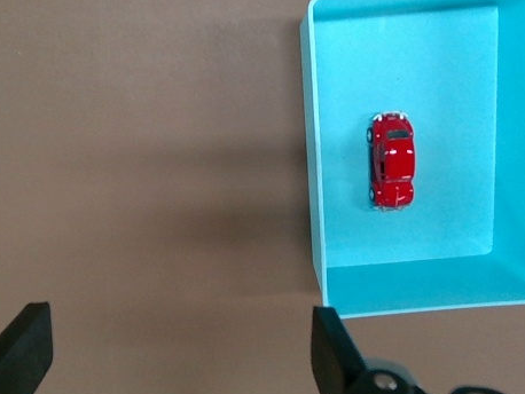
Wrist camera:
Prompt: the depth at the red toy?
Response: 48.5 centimetres

Prompt: What gripper opening do I need for the red toy?
Response: 4.4 centimetres

Prompt: What distance is the blue box from the camera at?
Response: 50.0 centimetres

Prompt: What is the maximum extent of the red toy?
Response: 10.9 centimetres

